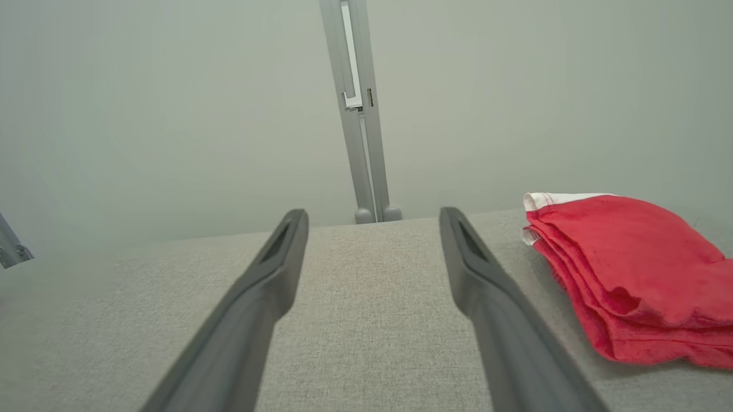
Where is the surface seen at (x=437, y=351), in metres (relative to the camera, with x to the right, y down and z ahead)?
(0.054, 0.111, 0.256)

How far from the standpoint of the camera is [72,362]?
0.963 ft

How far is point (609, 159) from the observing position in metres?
0.666

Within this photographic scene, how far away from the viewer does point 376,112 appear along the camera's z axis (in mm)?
659

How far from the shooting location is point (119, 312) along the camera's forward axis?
13.68 inches

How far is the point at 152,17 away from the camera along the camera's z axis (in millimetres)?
597

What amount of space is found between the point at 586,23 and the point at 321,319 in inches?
25.62

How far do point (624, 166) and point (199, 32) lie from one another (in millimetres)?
885

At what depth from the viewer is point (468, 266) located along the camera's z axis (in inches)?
3.36

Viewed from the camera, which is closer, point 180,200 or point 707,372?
point 707,372

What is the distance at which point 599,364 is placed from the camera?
23.1 cm

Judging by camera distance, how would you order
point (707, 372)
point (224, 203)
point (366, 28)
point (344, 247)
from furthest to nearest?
point (224, 203) → point (366, 28) → point (344, 247) → point (707, 372)

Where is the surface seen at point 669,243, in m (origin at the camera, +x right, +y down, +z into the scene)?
(0.259, 0.032, 0.280)

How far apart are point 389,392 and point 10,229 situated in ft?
3.859

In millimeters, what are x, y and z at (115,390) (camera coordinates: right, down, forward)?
(-203, 149, 262)

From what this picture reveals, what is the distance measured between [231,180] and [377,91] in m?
0.381

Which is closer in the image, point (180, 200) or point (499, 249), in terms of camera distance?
point (499, 249)

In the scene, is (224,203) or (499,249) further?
(224,203)

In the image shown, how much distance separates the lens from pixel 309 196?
75.4 centimetres

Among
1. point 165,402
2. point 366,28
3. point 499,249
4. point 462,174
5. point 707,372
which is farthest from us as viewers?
point 462,174

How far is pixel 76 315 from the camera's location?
0.353 metres

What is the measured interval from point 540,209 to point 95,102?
0.861 metres

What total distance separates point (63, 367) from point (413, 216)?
24.43 inches
